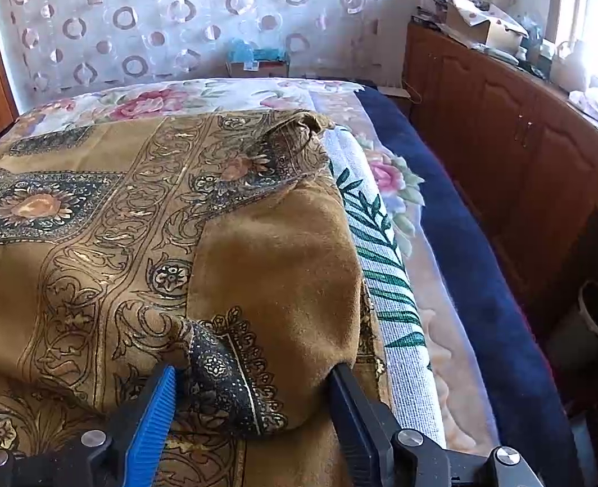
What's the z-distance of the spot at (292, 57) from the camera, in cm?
around 176.1 centimeters

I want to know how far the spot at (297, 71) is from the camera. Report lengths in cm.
around 181.7 centimeters

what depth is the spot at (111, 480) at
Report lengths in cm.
around 5.4 centimeters

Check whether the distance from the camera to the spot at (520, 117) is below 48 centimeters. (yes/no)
no

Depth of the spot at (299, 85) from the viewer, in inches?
around 52.1 inches

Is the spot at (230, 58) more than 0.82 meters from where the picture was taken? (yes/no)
yes

